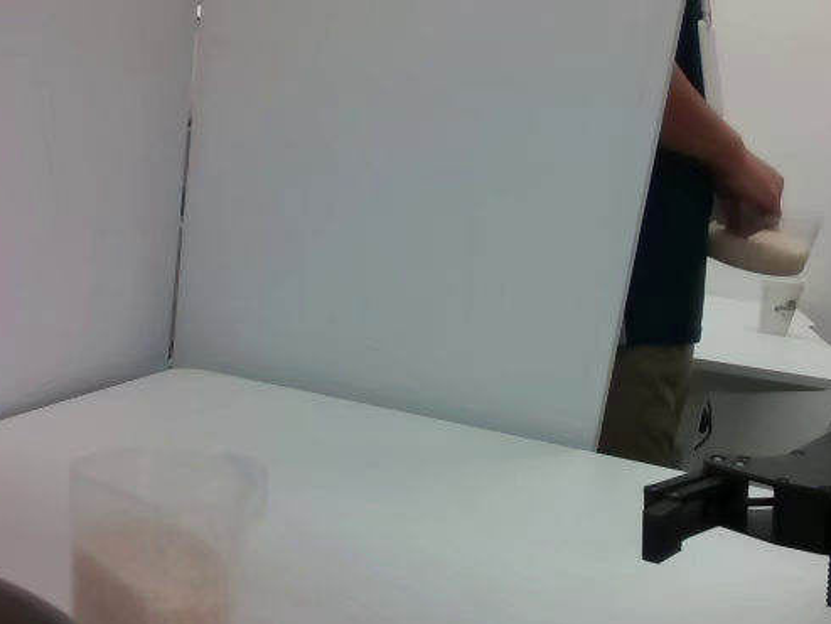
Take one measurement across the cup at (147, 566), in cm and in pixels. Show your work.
Actual size ≈ 6.0 cm
Edges: (71, 566), (240, 566)
Apparent size = 240 - 71 = 169 px
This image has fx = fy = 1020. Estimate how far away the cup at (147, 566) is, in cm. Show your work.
Distance from the camera = focal length · actual size / apparent size = 1020 · 6.0 / 169 = 36.2 cm
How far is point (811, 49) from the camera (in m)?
2.028
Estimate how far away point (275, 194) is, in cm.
85.7
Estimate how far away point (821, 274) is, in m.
2.116
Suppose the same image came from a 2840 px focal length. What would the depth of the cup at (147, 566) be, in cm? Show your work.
Distance from the camera = focal length · actual size / apparent size = 2840 · 6.0 / 169 = 100.8 cm
